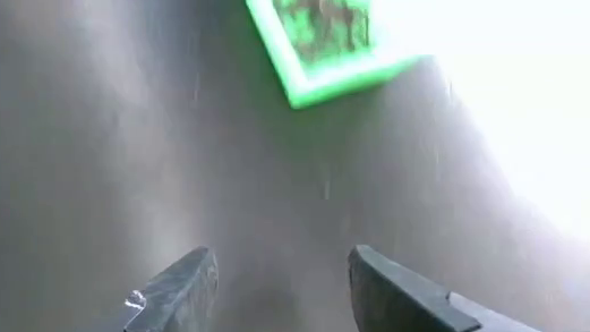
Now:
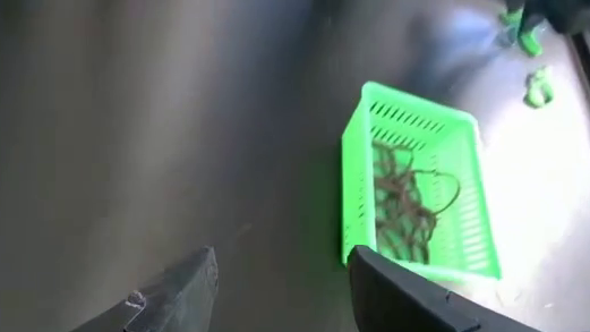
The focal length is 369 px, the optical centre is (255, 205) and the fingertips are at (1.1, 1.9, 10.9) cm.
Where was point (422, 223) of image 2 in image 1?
[355, 17]
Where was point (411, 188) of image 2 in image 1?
out of view
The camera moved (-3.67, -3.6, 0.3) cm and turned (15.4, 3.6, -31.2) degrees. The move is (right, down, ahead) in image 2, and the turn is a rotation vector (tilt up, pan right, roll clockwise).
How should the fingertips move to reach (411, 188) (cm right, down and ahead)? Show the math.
In image 1: out of view, so can't triangulate
Estimated depth: about 33.1 cm
Right of the camera = (x - centre x) * depth / focal length = (411 - 255) * 33.1 / 369 = 14.0 cm
Down from the camera = (y - centre y) * depth / focal length = (188 - 205) * 33.1 / 369 = -1.5 cm
Offset = (right, down, depth) - fingertips = (14.0, -1.5, 33.1) - (1.1, 1.9, 10.9) = (12.9, -3.4, 22.2) cm
Between the fingers? no
